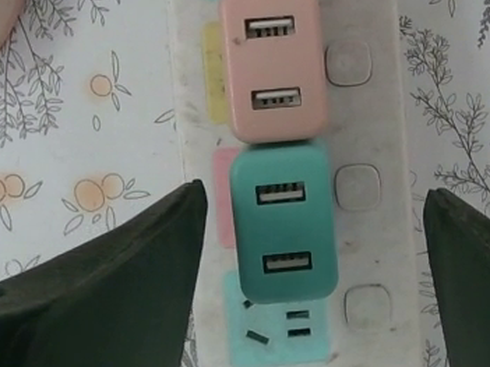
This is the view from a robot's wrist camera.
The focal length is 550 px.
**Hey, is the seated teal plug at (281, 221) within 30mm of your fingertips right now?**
Yes

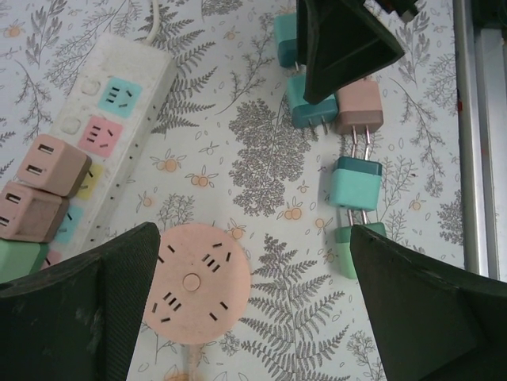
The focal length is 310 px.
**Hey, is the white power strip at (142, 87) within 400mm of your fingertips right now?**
Yes

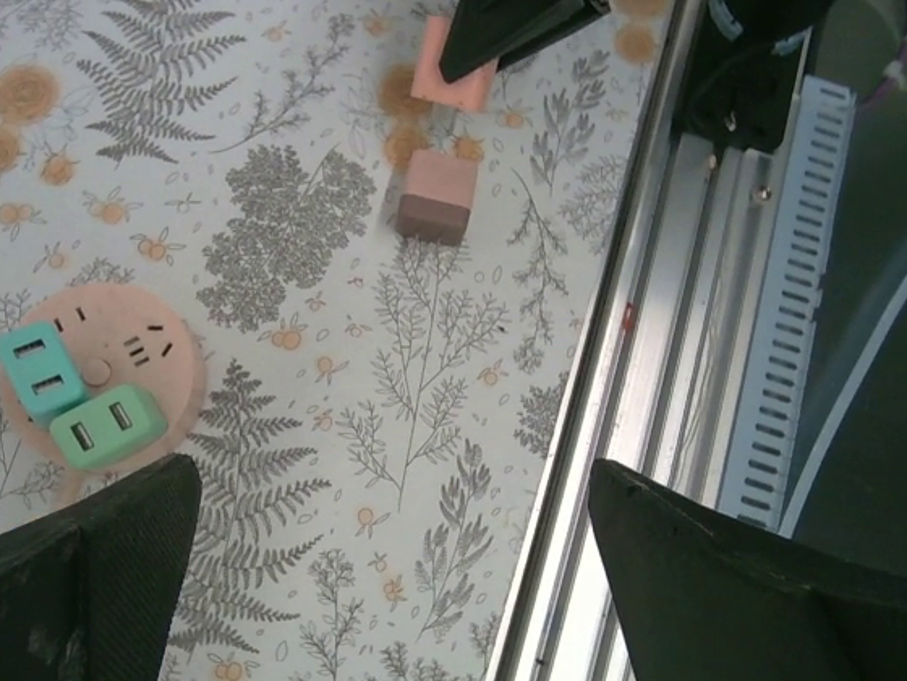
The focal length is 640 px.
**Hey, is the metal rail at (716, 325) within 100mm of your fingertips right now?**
No

